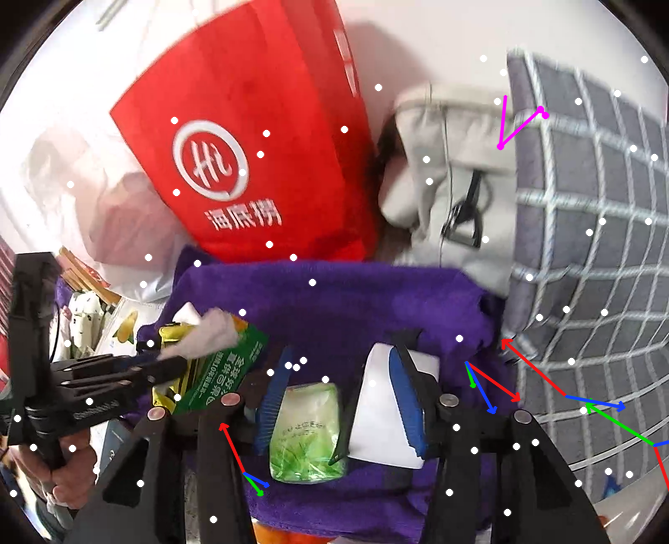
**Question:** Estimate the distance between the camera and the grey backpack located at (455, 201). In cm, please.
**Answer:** 17.8

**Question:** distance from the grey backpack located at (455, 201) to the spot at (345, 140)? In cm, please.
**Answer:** 9.8

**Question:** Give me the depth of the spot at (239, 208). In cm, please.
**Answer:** 22.6

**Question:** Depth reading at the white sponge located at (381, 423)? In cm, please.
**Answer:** 13.8

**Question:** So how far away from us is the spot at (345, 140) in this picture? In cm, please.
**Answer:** 18.0

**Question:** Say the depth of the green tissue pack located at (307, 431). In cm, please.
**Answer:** 15.8

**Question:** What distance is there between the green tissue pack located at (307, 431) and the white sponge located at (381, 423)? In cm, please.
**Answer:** 5.4

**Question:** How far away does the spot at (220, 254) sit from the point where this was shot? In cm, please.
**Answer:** 30.2

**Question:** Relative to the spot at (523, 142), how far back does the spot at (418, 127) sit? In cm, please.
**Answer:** 6.1

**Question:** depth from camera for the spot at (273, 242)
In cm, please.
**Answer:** 25.3

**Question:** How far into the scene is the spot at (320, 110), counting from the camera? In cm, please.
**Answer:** 14.4

